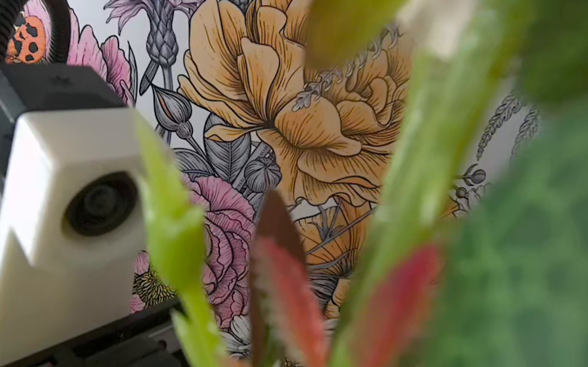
the surface at (350,199) z-depth: 63.0 centimetres
the surface at (222,109) z-depth: 54.6 centimetres
the surface at (342,257) z-depth: 65.7 centimetres
